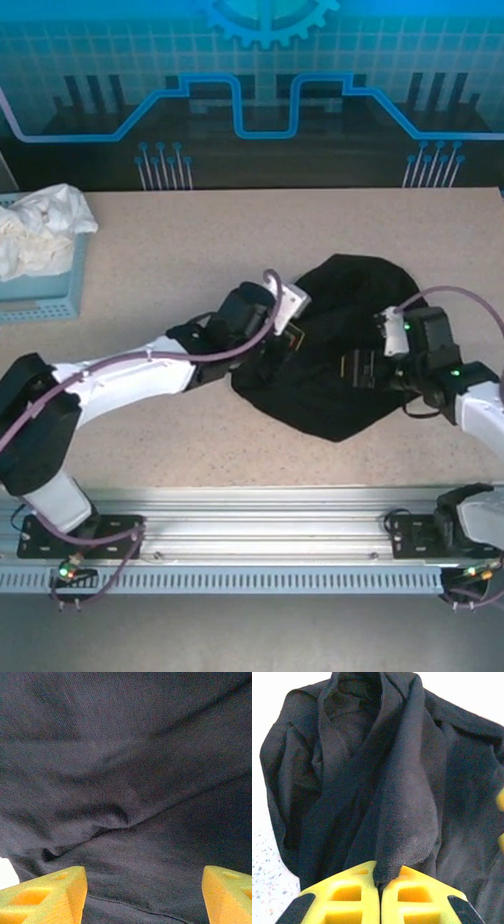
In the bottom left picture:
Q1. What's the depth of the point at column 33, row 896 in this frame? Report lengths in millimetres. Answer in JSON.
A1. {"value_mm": 75}

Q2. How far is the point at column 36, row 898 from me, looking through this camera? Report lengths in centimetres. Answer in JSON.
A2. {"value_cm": 7.5}

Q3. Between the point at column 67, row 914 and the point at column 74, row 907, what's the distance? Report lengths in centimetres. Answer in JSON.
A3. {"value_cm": 0.7}

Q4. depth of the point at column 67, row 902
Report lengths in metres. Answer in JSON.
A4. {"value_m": 0.074}

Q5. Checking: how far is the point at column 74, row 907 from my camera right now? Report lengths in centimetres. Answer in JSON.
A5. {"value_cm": 8.1}

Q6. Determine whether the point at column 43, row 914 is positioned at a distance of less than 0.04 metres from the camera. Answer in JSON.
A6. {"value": false}

